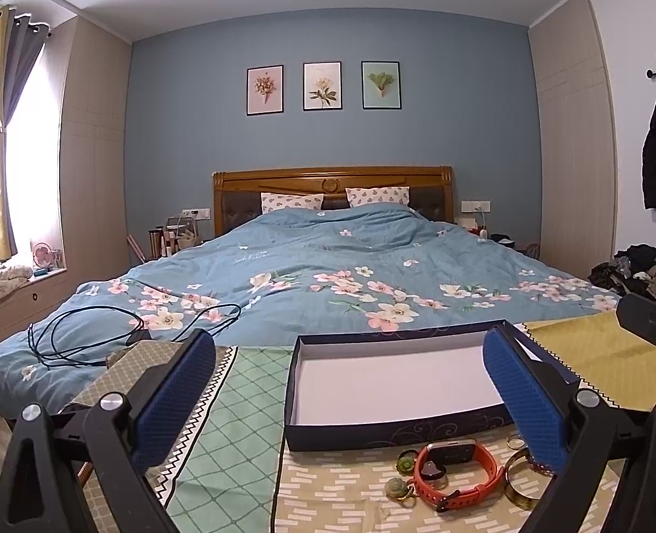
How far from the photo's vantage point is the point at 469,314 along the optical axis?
2.403 feet

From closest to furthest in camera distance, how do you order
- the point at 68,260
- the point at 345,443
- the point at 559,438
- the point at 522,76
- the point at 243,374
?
1. the point at 559,438
2. the point at 345,443
3. the point at 243,374
4. the point at 68,260
5. the point at 522,76

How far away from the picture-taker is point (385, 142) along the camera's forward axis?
2.371 m

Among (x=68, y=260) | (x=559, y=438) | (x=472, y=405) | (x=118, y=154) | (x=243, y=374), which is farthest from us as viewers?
(x=118, y=154)

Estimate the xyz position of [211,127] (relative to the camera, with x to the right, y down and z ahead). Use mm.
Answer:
(-953, -1086, 2402)

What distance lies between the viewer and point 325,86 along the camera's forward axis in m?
2.291

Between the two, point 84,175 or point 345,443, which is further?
point 84,175

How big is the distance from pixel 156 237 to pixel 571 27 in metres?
3.547

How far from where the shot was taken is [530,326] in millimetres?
450

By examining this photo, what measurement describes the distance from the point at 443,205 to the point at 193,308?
198.1cm

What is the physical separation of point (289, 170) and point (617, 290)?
2.291 metres

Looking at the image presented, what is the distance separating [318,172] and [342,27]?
123.3 centimetres

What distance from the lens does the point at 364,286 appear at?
94.0 centimetres

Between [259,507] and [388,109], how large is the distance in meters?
2.566

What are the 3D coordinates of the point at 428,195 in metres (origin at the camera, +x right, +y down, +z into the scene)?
(0.733, -0.514, 2.318)

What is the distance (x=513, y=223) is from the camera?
246.1 cm

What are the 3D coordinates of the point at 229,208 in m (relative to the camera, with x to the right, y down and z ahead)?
(-0.749, -0.425, 2.426)

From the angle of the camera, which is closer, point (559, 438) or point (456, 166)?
point (559, 438)

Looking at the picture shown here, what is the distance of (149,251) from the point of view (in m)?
2.642

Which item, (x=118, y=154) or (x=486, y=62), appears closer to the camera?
(x=486, y=62)

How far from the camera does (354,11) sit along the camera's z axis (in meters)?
2.126

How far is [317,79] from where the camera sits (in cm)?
228.1

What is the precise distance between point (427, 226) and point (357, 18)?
1787 millimetres
